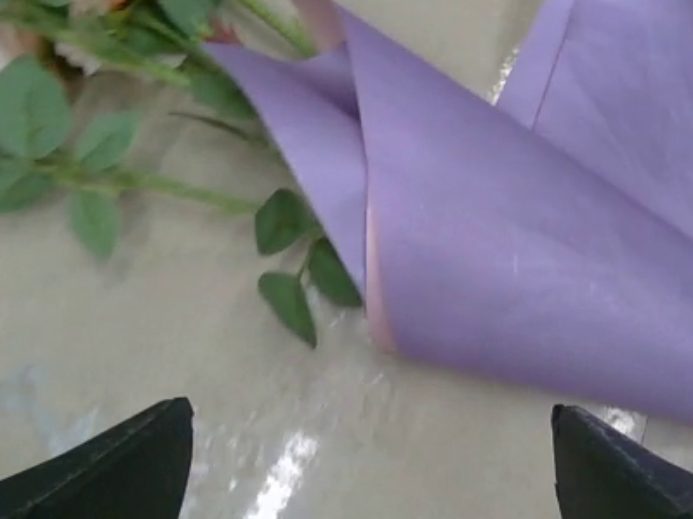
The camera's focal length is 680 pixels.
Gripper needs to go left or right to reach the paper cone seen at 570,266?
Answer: Right.
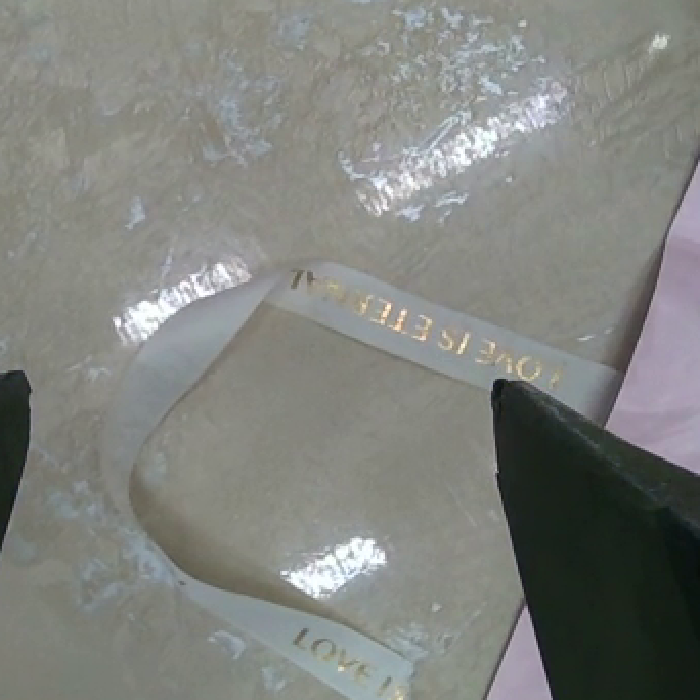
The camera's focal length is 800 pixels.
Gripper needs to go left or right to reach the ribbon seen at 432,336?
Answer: Right.
